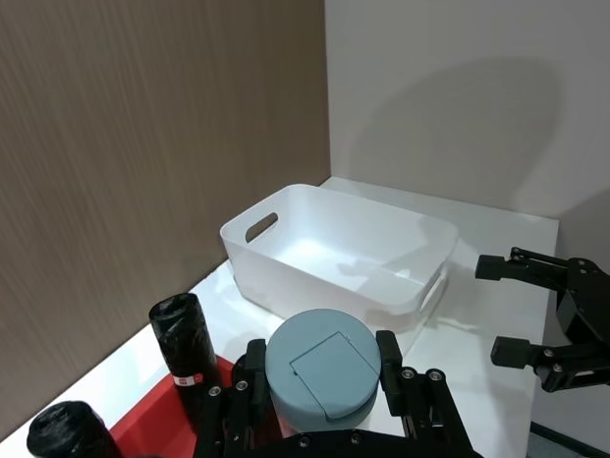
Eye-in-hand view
**Question:** hey which is further back, the pale blue-grey lid at (321, 362) or pixel (445, 180)
**Answer:** Between the pale blue-grey lid at (321, 362) and pixel (445, 180), the more distant from the lens is pixel (445, 180).

**Question:** Report the point-to-point distance between pixel (169, 198) and the pale blue-grey lid at (321, 362).
**Answer:** The pale blue-grey lid at (321, 362) lies at a distance from pixel (169, 198) of about 450 millimetres.

**Question:** What is the depth value of pixel (312, 104)?
**Answer:** Pixel (312, 104) lies at roughly 816 millimetres from the camera.

**Question:** Under 900 millimetres from the camera, pixel (103, 94)? Return a boolean.
**Answer:** True

